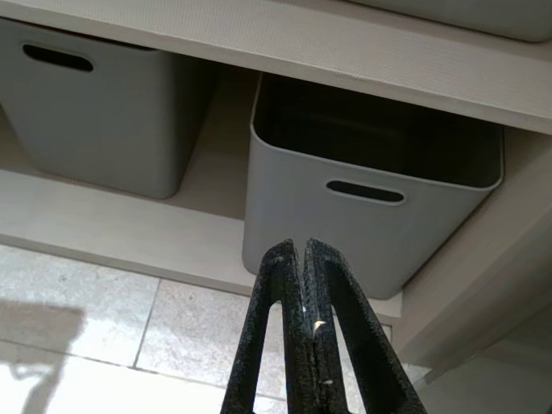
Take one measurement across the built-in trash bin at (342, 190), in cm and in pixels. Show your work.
True span ≈ 23.0 cm
Endpoints: (249, 170), (466, 217)
Span in the image = sqrt((466 - 249)^2 + (217 - 170)^2) = 222 px
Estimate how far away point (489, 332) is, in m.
0.621
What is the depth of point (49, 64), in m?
0.579
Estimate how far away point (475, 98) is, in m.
0.406
